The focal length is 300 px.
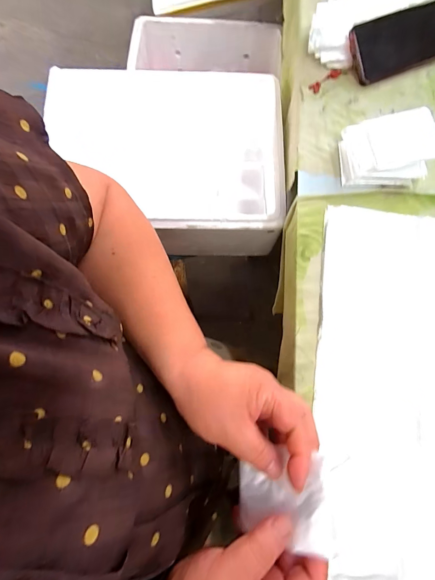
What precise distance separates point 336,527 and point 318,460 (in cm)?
12.5

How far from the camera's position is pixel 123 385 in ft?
0.716

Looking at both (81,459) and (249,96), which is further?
(249,96)

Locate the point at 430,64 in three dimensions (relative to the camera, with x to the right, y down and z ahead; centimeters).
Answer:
(31.0, -32.9, 41.7)

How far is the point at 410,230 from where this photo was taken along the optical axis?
363 millimetres

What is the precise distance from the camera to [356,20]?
15.48 inches

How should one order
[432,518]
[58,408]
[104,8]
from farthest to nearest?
[104,8], [432,518], [58,408]

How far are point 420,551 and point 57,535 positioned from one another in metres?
0.325

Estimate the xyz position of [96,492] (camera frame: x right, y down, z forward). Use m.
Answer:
(-0.068, 0.114, 0.180)

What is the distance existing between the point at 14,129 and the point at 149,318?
17.6 cm

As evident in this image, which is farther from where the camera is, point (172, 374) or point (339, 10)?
point (339, 10)

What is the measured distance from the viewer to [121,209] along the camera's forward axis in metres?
0.311

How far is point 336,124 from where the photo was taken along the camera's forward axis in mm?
411

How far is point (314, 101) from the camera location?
424 millimetres

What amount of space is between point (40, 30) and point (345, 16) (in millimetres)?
1661

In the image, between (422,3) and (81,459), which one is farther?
(422,3)

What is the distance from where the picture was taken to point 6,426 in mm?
155

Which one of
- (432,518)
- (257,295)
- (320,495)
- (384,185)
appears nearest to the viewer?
(320,495)

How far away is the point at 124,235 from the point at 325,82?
37.2cm

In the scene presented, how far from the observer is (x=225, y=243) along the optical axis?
518mm

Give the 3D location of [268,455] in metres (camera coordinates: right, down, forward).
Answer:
(0.042, 0.133, 0.251)

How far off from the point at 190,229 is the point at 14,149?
27.1cm

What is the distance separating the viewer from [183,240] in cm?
51.1
